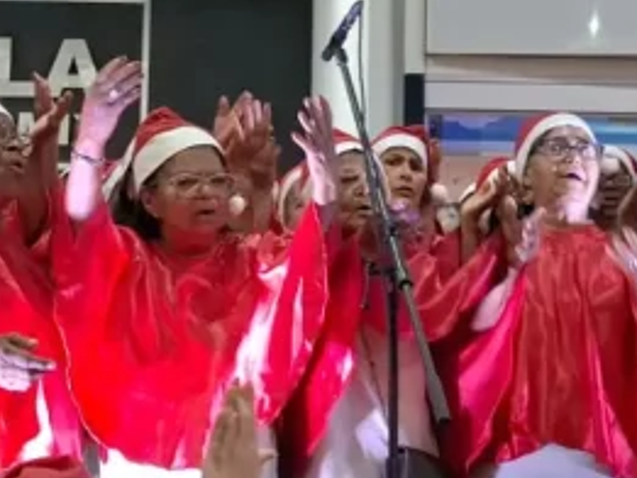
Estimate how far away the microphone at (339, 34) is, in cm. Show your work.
Opposite edges: (361, 0), (325, 61)
Physical size parallel to the image plane ~ 13.4 cm
Size in the image = sqrt((361 - 325)**2 + (61 - 0)**2) = 71 px
Focal length ~ 1450 px
Depth = focal length * physical size / size in the image = 1450 * 13.4 / 71 = 273.7 cm
